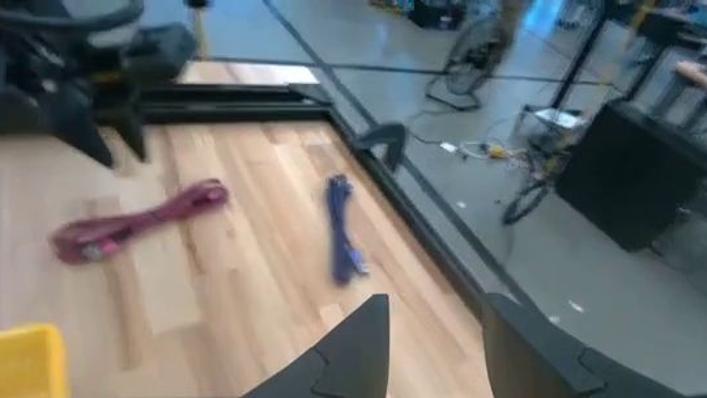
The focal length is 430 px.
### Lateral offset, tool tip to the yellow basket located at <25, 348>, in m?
0.233 metres left

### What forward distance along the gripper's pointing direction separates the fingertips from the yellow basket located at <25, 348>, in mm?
114 millimetres

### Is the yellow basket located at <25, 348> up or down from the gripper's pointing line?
down

